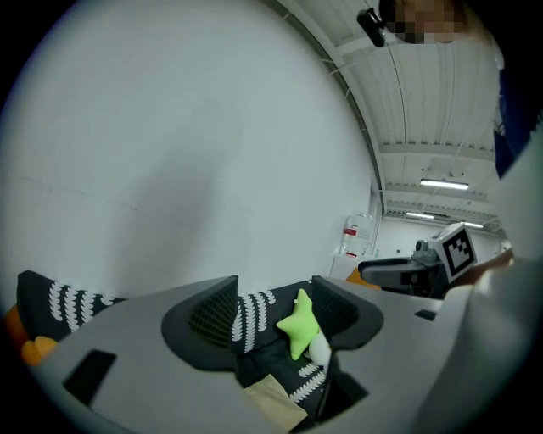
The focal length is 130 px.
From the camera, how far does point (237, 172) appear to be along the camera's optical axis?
1.479 ft

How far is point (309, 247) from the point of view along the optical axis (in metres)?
0.825

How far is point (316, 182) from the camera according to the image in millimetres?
798

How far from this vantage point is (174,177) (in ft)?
1.042

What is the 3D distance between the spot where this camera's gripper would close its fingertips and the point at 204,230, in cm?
37.2

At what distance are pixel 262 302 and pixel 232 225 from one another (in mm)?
383

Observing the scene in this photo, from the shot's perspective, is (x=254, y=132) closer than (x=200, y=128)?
No

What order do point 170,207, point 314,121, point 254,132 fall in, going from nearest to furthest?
point 170,207 < point 254,132 < point 314,121

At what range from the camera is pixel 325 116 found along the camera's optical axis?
819 millimetres

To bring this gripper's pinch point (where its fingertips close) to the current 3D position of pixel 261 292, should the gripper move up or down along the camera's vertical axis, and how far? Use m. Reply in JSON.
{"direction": "down", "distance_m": 0.326}

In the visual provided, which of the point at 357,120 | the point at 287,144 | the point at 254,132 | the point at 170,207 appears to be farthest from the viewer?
the point at 357,120

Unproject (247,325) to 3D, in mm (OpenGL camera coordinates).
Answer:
(-109, -464, -441)

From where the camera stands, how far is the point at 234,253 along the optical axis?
1.570 ft

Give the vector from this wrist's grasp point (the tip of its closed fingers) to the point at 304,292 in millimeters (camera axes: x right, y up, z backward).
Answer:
(175, -400, -565)

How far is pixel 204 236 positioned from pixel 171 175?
22.1 centimetres

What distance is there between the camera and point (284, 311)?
590 mm

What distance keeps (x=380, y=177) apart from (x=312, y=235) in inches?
123.63

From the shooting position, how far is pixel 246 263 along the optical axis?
519 mm

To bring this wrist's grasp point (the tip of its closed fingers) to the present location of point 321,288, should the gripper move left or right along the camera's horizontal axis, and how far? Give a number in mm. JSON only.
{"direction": "right", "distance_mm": 24}

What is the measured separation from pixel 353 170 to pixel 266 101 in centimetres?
126.8

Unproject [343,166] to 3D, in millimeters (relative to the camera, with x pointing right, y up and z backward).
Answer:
(666, 470, -1083)

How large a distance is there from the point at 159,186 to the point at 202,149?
17.5cm

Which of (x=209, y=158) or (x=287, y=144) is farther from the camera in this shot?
(x=287, y=144)

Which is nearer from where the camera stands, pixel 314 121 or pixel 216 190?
pixel 216 190

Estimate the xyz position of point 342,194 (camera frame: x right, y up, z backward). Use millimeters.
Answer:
(652, 202, -1110)

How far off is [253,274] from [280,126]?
2.338 feet

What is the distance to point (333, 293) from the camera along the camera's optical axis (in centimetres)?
6.5
